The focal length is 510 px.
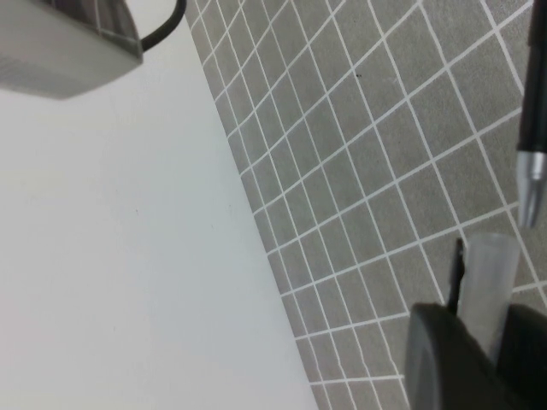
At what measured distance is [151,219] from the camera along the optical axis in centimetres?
45.8

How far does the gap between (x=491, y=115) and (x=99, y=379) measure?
323 millimetres

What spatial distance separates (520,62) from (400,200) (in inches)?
4.78

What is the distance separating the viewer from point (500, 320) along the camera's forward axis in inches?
4.71

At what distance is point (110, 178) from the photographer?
0.451 metres

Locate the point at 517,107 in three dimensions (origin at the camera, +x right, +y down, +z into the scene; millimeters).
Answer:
(137, -58, 289)

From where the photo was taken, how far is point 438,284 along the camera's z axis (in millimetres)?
352

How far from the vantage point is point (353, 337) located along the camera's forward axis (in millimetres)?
437

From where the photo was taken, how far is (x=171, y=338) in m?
0.428

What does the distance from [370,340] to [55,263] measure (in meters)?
0.254

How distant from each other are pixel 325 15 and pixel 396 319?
24.4 cm

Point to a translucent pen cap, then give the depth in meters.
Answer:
(491, 283), 0.121 meters

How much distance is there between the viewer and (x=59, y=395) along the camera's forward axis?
1.199ft

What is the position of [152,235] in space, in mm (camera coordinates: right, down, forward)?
(-103, 21, 453)

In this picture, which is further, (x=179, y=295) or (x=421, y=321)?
(x=179, y=295)

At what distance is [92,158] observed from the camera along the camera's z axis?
44.8 cm

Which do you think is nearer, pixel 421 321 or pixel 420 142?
pixel 421 321

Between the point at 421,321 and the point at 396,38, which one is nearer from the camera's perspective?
the point at 421,321
